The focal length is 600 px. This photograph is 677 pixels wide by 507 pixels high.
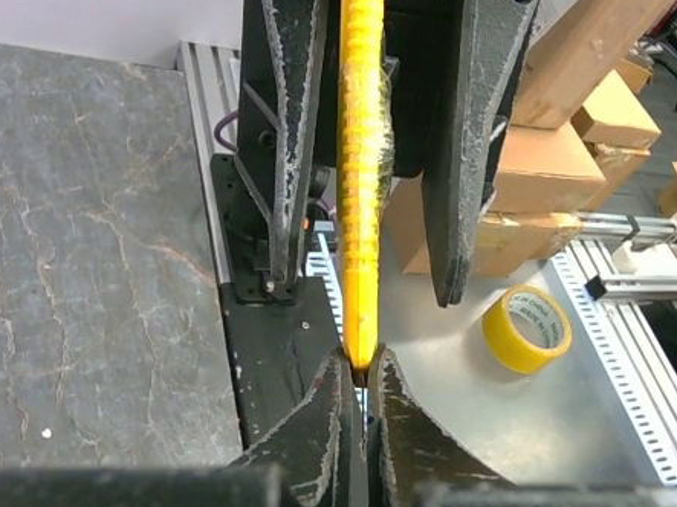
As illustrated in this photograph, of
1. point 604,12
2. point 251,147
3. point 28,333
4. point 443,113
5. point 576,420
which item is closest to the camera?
point 443,113

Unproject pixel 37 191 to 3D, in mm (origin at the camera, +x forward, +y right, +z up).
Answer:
(597, -291, 59)

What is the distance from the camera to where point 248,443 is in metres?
0.516

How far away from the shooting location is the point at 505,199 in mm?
642

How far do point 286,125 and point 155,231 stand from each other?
50.9 centimetres

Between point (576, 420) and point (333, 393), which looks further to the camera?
point (576, 420)

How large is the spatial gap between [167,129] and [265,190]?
57.7cm

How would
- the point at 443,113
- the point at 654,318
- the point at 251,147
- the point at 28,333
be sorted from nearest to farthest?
the point at 443,113 → the point at 251,147 → the point at 28,333 → the point at 654,318

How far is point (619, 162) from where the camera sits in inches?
31.25

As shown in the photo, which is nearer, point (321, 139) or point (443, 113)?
point (443, 113)

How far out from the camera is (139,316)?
1.816 feet

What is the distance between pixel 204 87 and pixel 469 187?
69.3 centimetres

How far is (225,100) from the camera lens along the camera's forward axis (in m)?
0.773

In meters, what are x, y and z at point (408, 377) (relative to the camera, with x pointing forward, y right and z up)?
(0.617, 0.073, -0.130)

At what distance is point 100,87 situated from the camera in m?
0.712

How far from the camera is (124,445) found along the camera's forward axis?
1.576 ft

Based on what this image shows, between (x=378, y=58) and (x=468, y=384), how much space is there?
552mm

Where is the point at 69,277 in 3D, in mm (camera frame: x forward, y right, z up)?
(553, -243, -22)

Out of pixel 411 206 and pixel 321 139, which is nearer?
pixel 321 139

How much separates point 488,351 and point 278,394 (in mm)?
259

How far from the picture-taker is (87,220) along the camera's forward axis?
0.597m

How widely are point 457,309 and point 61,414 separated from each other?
1.402ft

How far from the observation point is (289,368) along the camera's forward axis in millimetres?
573
